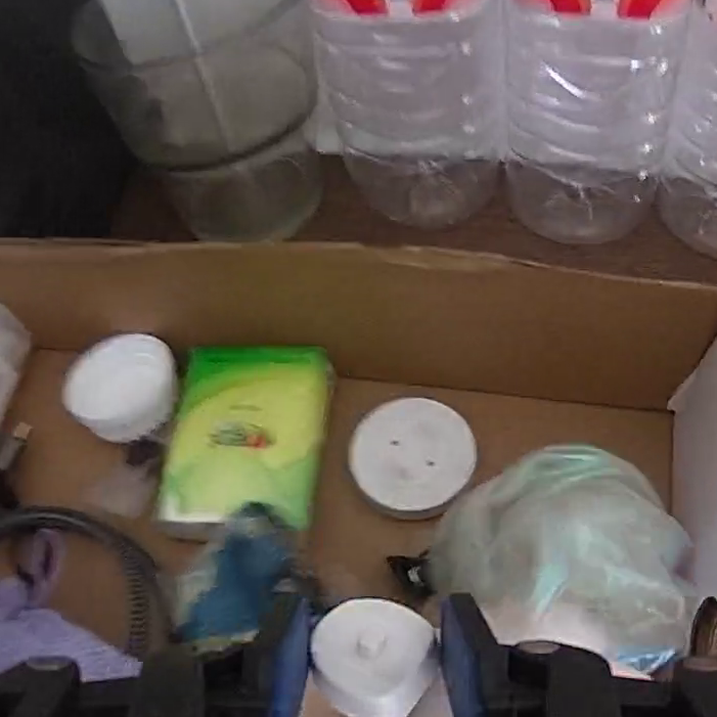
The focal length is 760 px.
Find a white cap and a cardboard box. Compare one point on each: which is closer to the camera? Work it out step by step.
White cap: at (374, 659), depth ~ 13.0 cm
Cardboard box: at (654, 372), depth ~ 23.1 cm
Depths: 13.0 < 23.1
Closer: white cap
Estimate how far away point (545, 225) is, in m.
0.287
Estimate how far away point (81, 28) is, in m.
0.235
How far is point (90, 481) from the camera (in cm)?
26.3
